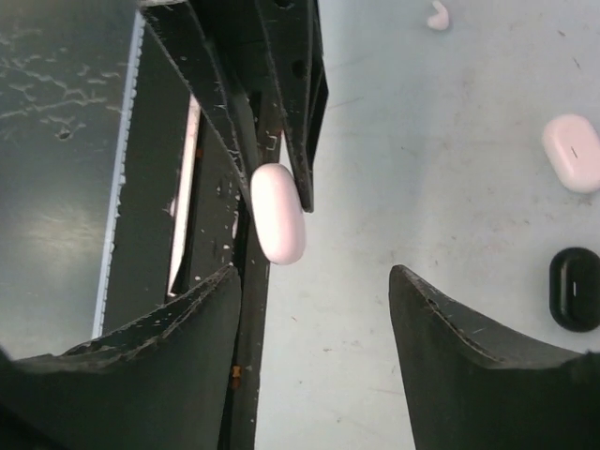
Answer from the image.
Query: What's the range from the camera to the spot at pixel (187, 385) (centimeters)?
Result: 8.8
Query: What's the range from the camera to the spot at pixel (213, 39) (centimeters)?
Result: 17.6
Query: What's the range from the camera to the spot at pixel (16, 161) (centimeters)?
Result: 41.7
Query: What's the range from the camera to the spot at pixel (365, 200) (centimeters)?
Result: 35.9
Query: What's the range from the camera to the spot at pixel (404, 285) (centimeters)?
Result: 12.0
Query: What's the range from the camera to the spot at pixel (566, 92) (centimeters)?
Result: 34.3
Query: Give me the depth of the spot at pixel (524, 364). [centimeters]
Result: 5.9
